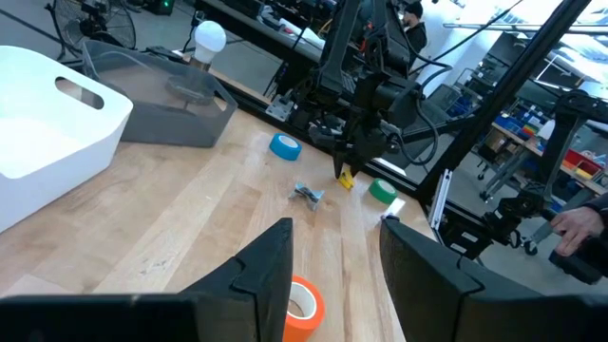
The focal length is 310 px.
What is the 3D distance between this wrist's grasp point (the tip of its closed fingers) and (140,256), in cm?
25.1

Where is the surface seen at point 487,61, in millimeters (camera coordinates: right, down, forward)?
(2574, -1602, 4325)

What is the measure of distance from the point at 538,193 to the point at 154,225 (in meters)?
0.830

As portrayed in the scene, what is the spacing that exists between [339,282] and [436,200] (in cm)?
42.3

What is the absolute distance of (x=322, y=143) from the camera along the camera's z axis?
567mm

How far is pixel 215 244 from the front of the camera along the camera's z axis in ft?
1.127

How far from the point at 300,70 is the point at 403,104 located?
1.788ft

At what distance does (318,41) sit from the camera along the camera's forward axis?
1.113 meters

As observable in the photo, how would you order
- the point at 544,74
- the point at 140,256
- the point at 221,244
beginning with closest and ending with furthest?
1. the point at 140,256
2. the point at 221,244
3. the point at 544,74

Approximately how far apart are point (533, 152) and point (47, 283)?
486.1 cm

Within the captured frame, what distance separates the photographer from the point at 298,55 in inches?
37.12

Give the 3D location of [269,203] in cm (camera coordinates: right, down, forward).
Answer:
(-5.5, 4.4, 45.9)

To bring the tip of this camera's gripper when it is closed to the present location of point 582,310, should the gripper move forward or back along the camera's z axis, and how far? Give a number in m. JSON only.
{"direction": "back", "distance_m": 0.074}

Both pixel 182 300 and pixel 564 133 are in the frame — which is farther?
pixel 564 133

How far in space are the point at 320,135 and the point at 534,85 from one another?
17.932 feet

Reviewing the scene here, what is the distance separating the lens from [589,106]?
0.657 metres

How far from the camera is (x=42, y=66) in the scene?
333 mm

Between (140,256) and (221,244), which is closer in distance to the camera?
(140,256)

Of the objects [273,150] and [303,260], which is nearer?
[303,260]

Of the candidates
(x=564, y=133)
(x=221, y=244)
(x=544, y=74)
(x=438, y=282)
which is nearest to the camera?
(x=438, y=282)

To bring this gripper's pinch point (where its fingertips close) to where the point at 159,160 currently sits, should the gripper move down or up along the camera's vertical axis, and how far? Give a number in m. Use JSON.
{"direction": "up", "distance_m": 0.038}

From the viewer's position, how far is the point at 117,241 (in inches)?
11.38

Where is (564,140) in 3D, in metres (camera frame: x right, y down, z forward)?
(0.597, -0.079, 0.702)

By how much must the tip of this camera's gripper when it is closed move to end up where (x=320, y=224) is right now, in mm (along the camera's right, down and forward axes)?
(12, 59, 369)

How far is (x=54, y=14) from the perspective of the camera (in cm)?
209.1

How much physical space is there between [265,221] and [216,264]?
0.357 feet

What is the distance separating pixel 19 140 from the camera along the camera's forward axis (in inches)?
12.90
